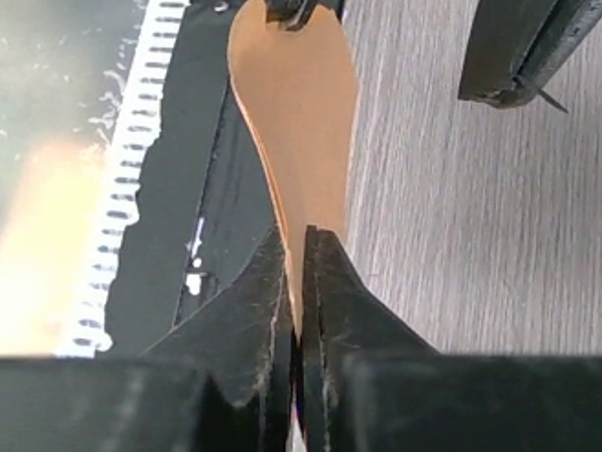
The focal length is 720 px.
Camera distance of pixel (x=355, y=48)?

Around 42.9 cm

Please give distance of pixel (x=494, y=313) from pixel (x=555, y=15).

Around 28.2 cm

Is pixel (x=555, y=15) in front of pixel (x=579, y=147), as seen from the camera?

Yes

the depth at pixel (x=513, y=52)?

Around 12.7 cm

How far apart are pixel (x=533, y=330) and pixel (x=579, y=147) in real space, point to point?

Around 10.4 cm

